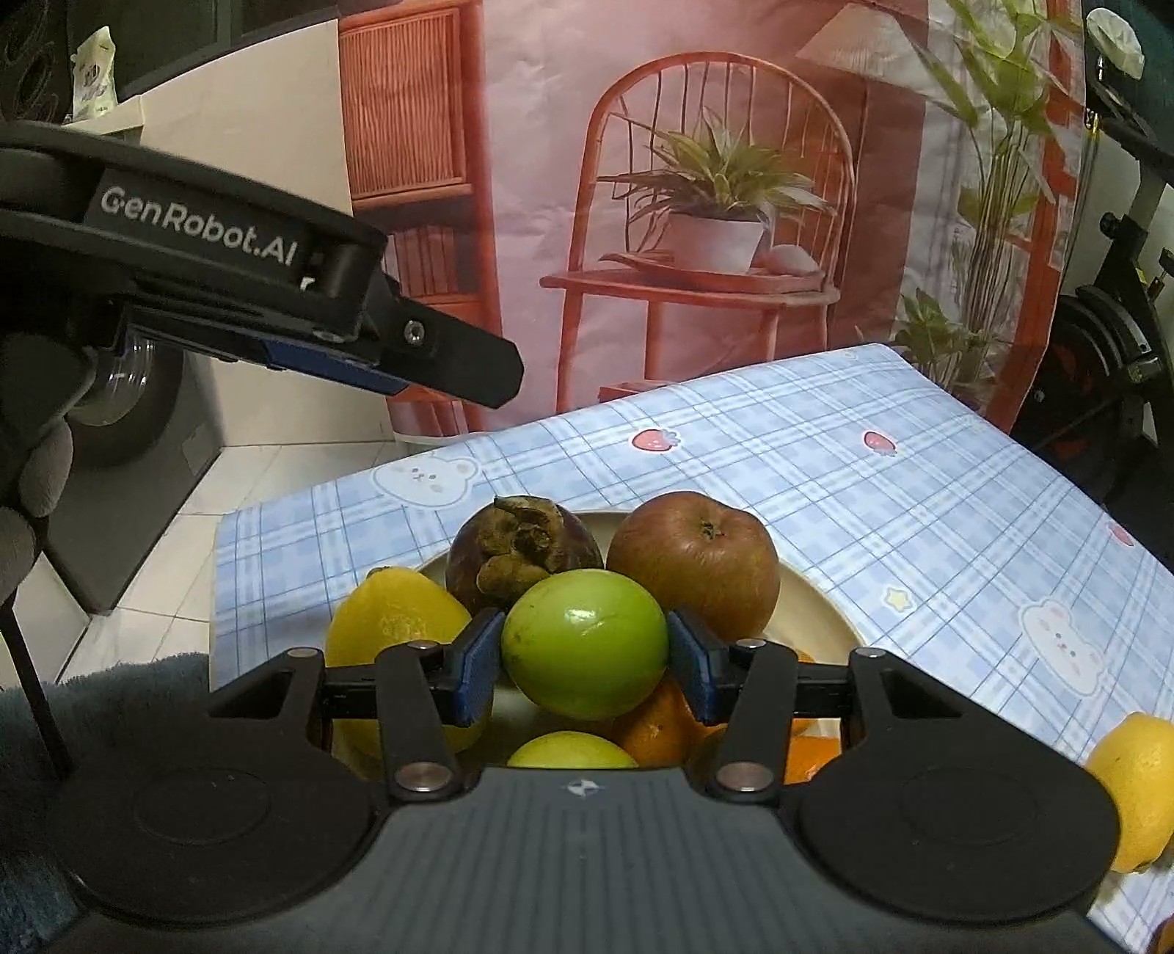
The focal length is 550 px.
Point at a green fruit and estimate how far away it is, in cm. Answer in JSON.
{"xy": [585, 641], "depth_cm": 11.9}
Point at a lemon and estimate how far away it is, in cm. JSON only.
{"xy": [397, 604], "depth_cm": 15.0}
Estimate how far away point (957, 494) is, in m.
0.289
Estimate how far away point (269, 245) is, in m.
0.065
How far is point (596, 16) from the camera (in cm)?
51.4
